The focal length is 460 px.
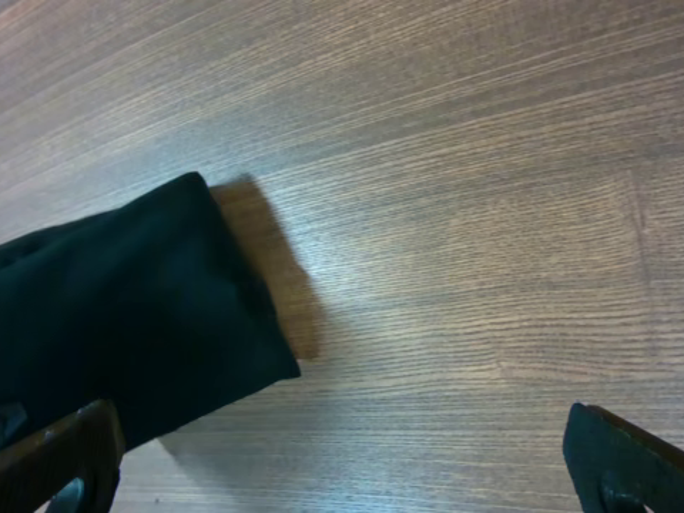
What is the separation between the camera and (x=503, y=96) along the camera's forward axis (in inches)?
9.88

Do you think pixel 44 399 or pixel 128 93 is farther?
pixel 128 93

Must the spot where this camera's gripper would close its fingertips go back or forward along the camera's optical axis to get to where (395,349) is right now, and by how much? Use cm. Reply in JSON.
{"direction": "forward", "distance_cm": 17.8}

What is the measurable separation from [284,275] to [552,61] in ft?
0.655

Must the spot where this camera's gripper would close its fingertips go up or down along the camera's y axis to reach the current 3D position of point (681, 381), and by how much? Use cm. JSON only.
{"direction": "down", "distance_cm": 2.5}

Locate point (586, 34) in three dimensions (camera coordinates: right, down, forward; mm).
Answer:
(127, -115, 235)

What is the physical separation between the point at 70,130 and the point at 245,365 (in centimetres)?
26.2

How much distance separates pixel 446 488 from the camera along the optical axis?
10.21 inches

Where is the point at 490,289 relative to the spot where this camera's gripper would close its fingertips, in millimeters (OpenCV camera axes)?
(80, -16, 157)

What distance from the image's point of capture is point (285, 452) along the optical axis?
0.302 metres

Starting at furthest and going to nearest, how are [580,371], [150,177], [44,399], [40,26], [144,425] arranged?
[40,26]
[150,177]
[144,425]
[44,399]
[580,371]

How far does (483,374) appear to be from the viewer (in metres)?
0.252

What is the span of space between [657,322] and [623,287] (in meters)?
0.022

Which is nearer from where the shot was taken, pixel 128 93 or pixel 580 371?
pixel 580 371

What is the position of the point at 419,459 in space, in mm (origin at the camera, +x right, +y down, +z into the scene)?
(45, 117, 266)

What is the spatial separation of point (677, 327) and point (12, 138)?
1.722 feet

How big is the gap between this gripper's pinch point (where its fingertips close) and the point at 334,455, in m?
0.213

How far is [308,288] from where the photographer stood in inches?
11.71

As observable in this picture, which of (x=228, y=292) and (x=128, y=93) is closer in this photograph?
(x=228, y=292)

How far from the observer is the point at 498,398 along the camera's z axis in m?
0.249

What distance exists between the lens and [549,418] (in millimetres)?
238

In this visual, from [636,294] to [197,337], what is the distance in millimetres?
247

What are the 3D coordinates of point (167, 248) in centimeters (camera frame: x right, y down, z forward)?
(-10.8, -0.5, 29.0)

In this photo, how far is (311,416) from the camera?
0.295 meters

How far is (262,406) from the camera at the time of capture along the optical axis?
309 mm

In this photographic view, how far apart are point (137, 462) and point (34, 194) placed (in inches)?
9.69

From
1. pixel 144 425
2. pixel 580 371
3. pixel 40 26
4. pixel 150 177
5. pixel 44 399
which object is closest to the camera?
pixel 580 371
